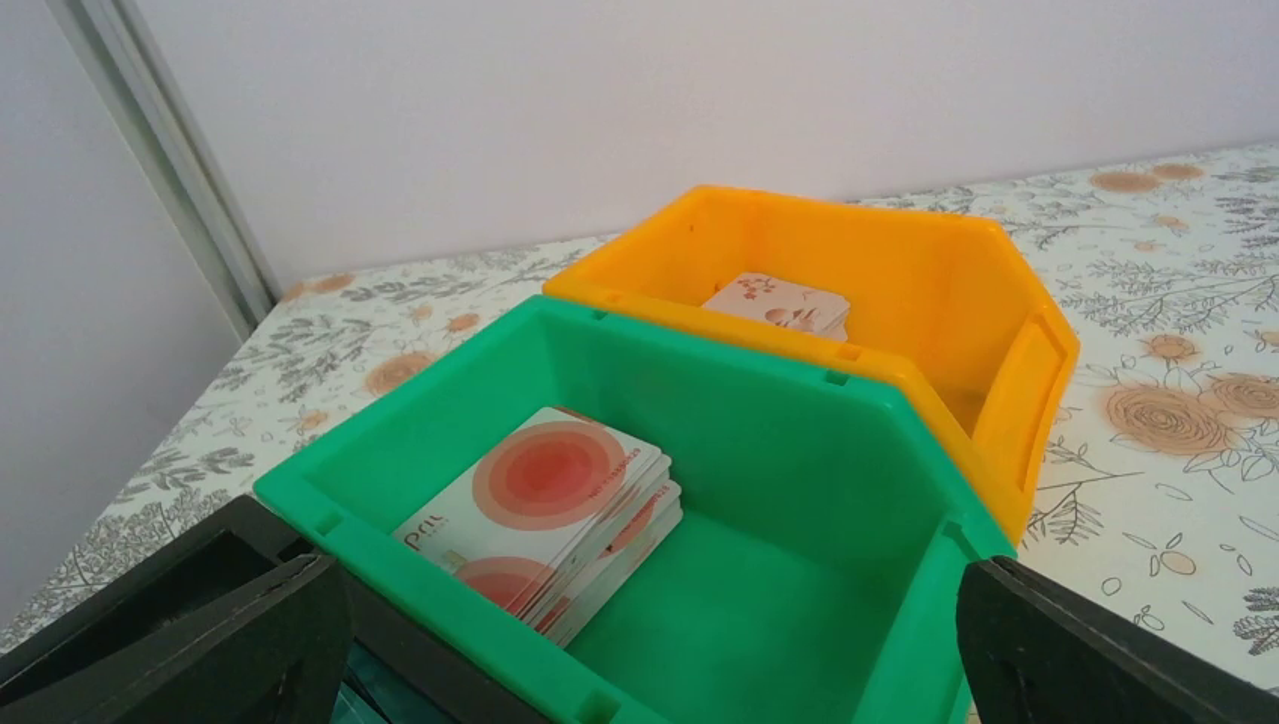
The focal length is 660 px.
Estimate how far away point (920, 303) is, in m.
0.28
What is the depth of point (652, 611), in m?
0.22
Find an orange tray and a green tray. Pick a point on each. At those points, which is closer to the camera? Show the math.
Orange tray: pixel (961, 335), depth ≈ 28.1 cm
Green tray: pixel (779, 622), depth ≈ 21.1 cm
Depths: 21.1 < 28.1
Closer to the camera: green tray
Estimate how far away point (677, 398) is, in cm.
22.5
